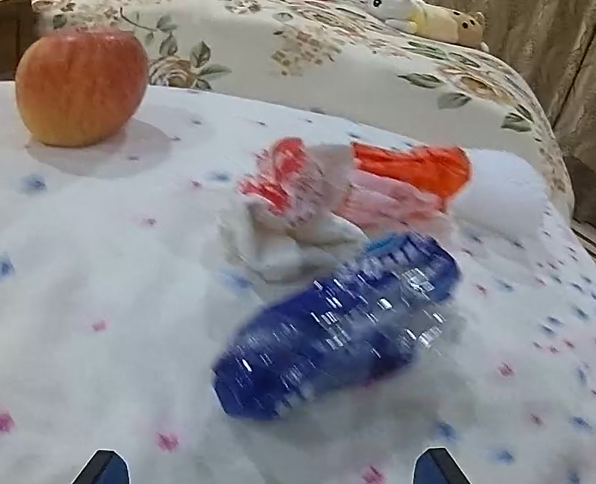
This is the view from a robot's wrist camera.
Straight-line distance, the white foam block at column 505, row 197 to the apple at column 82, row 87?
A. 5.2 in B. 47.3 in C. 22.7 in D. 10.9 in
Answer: D. 10.9 in
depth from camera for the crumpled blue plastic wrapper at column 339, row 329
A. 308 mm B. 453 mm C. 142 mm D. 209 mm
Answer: C. 142 mm
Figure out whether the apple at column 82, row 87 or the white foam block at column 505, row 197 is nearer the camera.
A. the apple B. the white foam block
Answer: A. the apple
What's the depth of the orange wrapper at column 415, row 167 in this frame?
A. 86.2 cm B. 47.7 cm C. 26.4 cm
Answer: C. 26.4 cm
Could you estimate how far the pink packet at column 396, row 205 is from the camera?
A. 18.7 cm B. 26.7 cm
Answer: B. 26.7 cm
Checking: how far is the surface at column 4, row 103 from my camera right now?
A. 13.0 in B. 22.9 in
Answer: A. 13.0 in
